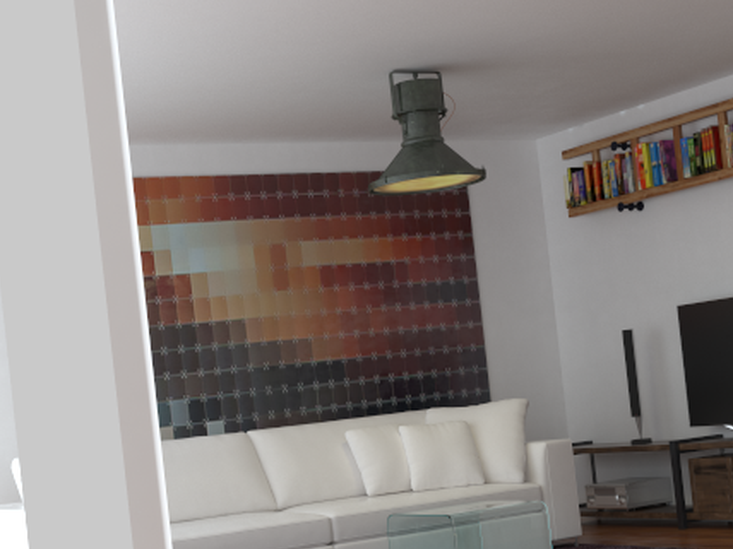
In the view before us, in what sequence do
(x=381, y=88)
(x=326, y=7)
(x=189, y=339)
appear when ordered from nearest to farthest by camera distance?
(x=326, y=7), (x=381, y=88), (x=189, y=339)

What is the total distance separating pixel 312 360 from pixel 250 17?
10.7 ft

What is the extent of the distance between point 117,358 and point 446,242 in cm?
605

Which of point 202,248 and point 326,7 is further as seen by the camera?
point 202,248

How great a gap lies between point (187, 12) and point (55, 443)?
2.39 metres

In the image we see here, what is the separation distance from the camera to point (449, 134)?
31.4ft

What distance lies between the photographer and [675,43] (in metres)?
7.72

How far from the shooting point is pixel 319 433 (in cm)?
819

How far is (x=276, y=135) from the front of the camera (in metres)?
8.90

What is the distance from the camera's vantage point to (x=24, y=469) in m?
4.37

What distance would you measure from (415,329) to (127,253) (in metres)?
5.75

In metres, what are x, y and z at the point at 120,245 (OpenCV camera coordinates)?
(-0.62, -0.07, 3.81)

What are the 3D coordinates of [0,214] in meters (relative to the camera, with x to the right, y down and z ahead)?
(-1.07, -0.18, 4.40)

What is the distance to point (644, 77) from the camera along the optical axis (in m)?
8.51

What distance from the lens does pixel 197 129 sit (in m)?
8.40

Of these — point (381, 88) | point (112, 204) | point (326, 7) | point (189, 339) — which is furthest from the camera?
point (189, 339)

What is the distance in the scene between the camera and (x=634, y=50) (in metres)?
7.76

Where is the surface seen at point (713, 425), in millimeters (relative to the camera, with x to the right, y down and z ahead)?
(1949, 855, 8673)

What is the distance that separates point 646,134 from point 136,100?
321 cm

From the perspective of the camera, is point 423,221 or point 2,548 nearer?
point 2,548

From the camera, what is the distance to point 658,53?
7.92 m

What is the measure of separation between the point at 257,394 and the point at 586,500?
2.45 m

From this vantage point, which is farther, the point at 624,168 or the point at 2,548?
the point at 624,168
